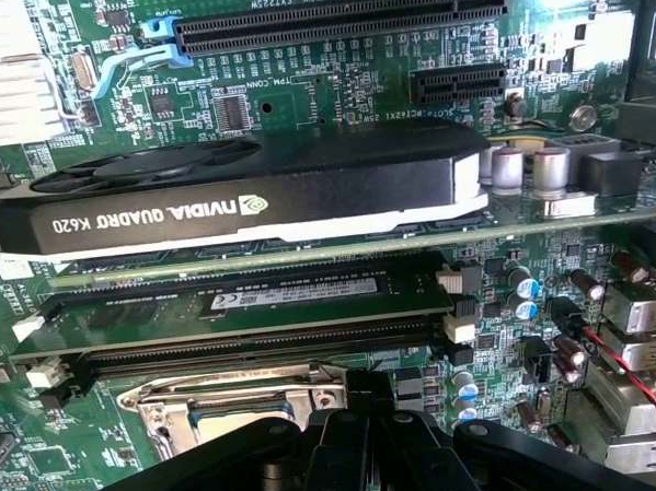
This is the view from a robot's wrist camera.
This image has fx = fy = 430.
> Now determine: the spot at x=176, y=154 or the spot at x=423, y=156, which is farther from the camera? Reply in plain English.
Of the spot at x=176, y=154 and the spot at x=423, y=156, the one sitting further away is the spot at x=176, y=154.
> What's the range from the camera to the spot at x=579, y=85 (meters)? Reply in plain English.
The photo places the spot at x=579, y=85 at a depth of 0.13 m.
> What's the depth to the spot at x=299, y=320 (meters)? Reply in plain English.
The spot at x=299, y=320 is at a depth of 0.13 m.
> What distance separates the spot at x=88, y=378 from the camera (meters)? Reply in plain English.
Measured from the camera, the spot at x=88, y=378 is 0.16 m away.
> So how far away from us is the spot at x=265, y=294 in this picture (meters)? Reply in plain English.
Along the camera's viewing axis, the spot at x=265, y=294 is 0.14 m out.
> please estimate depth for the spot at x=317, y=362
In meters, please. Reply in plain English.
Looking through the camera, the spot at x=317, y=362 is about 0.17 m away.
